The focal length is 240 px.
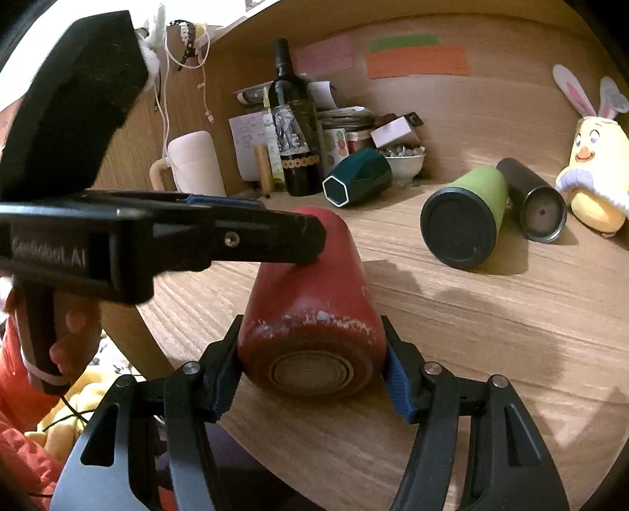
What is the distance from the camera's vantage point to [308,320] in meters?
0.078

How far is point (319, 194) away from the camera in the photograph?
411 millimetres

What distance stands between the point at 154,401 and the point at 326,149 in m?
0.456

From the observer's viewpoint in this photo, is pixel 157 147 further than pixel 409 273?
Yes

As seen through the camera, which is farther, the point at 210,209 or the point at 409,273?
the point at 409,273

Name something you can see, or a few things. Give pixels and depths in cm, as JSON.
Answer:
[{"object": "red cup", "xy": [310, 275], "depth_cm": 9.5}]

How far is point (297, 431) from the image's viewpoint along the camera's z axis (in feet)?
0.302

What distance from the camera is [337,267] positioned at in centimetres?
10.2

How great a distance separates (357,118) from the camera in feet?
1.195

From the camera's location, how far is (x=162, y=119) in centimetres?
34.5

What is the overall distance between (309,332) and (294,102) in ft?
1.244

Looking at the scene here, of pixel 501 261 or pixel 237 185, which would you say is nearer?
pixel 501 261

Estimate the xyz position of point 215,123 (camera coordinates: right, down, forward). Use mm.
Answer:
(-202, -297, 432)

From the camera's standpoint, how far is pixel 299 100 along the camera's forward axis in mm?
335

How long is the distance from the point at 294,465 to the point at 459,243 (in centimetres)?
18.1

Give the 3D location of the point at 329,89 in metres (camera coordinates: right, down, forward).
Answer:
(0.035, -0.303, 0.347)

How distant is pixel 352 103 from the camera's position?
450 mm

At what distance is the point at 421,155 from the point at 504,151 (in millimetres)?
176
